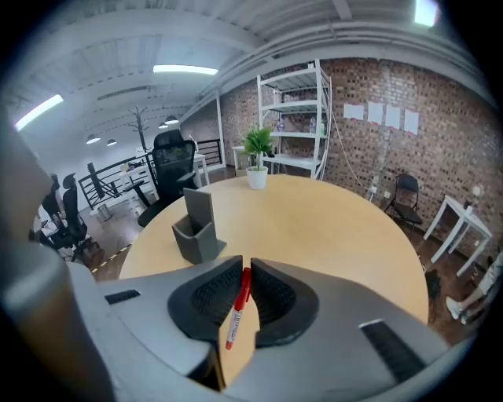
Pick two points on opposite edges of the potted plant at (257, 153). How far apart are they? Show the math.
Real span ≈ 27.0 cm
Opposite edges: (257, 129), (257, 188)
Span in pixels = 188 − 129 = 59 px
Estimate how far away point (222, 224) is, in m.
0.37
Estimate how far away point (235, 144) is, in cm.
322.3
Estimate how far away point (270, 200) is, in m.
0.48
